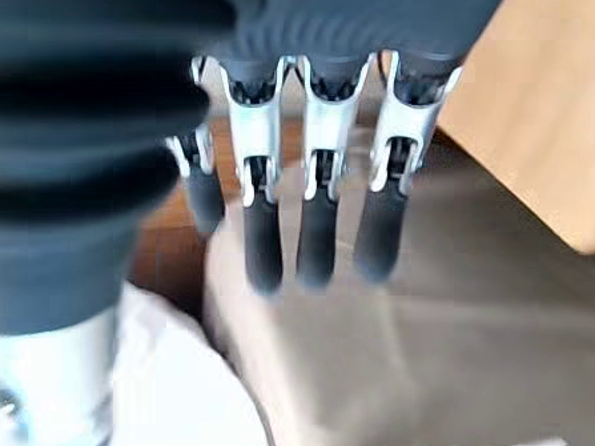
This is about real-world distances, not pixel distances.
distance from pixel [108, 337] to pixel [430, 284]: 0.34 meters
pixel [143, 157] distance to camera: 0.07 meters
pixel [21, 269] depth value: 0.08 meters
